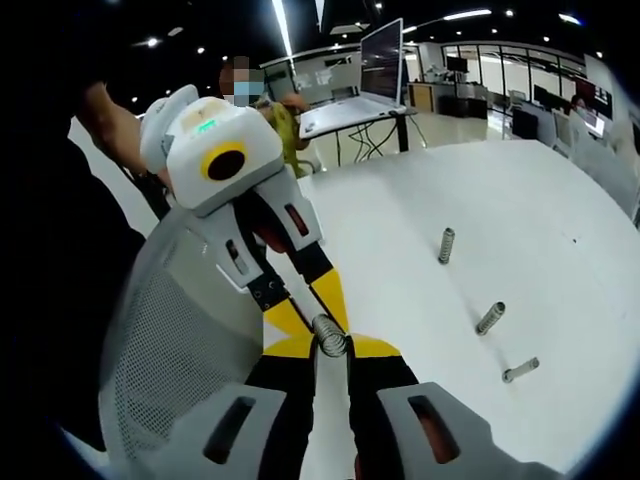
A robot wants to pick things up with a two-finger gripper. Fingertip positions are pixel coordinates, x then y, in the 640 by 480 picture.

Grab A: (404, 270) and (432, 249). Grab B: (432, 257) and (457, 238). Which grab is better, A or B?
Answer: B

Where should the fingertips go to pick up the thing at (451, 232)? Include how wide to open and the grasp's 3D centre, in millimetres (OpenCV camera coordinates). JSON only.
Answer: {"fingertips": [[433, 244], [458, 251]], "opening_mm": 37, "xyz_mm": [157, 5, 255]}

